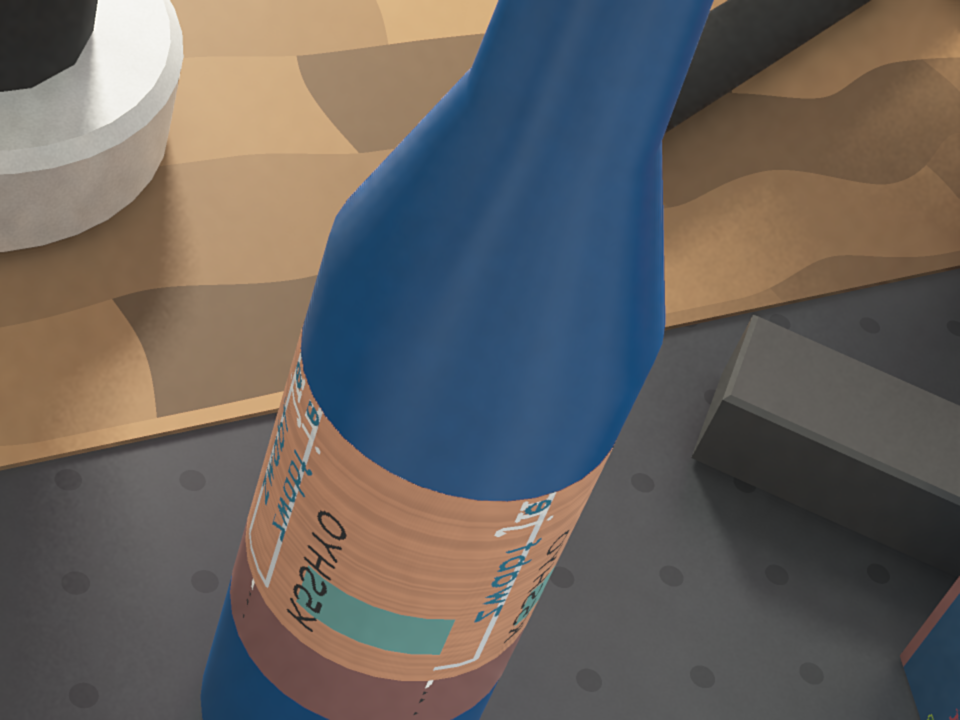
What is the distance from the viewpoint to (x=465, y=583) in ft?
1.126

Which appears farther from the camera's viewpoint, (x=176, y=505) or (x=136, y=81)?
(x=136, y=81)

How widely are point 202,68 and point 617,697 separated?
0.226 meters

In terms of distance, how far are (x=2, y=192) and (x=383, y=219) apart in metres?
0.189

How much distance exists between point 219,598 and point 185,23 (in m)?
0.203

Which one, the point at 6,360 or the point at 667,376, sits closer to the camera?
the point at 6,360

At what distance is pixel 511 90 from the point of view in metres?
0.285

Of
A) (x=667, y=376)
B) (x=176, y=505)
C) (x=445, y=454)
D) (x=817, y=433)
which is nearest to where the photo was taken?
(x=445, y=454)

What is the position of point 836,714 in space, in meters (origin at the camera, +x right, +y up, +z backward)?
(0.086, -0.085, -0.461)

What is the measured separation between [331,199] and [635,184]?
0.247 m

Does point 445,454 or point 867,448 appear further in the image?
point 867,448

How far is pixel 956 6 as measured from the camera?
686 mm

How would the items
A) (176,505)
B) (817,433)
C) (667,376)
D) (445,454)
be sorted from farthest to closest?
(667,376) > (817,433) > (176,505) > (445,454)

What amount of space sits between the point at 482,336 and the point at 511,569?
6.0 cm

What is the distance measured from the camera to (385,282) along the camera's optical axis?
30.7 centimetres

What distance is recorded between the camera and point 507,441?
0.314 metres

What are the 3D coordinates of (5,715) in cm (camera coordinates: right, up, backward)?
(-10.0, -7.5, -40.4)

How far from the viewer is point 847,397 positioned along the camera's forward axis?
49.7cm

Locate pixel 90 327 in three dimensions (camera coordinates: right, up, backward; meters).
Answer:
(-0.097, 0.008, -0.479)

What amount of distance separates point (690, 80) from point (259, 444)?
189mm

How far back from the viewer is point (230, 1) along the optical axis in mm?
580

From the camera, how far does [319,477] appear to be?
0.337 m

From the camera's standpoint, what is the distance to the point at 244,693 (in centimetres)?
39.0
